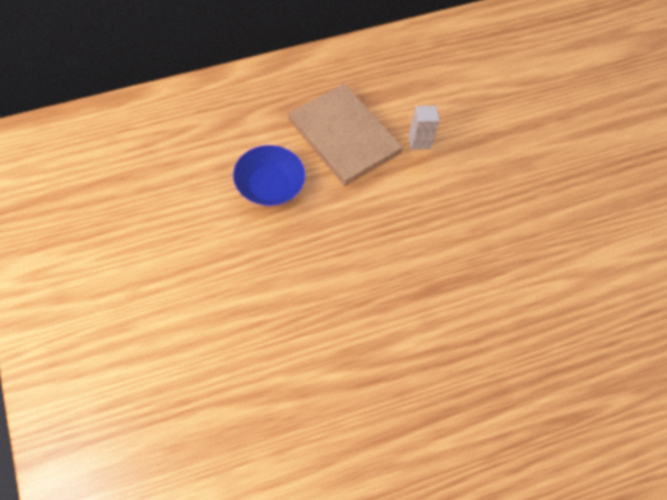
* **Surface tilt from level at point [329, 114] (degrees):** 0
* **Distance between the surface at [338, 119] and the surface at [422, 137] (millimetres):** 112
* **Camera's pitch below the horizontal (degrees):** 62
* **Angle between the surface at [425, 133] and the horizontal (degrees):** 90
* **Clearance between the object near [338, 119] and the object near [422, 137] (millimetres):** 15
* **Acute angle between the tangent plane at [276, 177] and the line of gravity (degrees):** 90
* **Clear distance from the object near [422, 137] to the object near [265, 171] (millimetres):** 148
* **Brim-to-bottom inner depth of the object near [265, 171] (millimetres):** 20
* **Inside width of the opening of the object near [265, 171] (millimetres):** 88
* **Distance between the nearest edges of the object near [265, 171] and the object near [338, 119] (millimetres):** 34
